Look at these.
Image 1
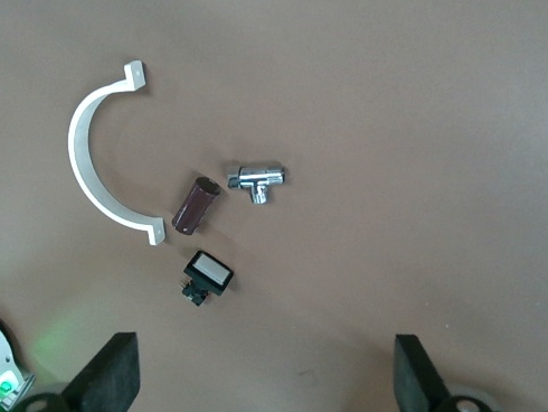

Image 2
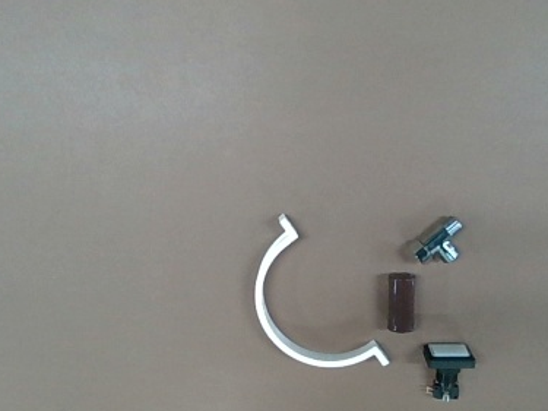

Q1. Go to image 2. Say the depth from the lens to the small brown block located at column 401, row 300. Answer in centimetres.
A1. 60.0

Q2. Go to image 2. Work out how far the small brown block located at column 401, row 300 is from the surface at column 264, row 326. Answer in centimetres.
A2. 15.1

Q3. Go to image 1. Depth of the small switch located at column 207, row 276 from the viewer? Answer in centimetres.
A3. 49.0

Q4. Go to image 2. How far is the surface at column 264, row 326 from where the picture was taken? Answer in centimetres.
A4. 61.3

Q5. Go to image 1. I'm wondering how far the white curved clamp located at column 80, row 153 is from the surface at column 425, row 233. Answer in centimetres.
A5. 38.4

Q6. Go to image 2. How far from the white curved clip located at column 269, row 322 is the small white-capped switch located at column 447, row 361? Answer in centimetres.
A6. 19.7

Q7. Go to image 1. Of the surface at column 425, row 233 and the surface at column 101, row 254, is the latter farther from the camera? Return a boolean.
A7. true

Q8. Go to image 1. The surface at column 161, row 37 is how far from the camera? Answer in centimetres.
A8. 43.1

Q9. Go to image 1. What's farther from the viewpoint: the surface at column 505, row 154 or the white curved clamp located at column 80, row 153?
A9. white curved clamp located at column 80, row 153

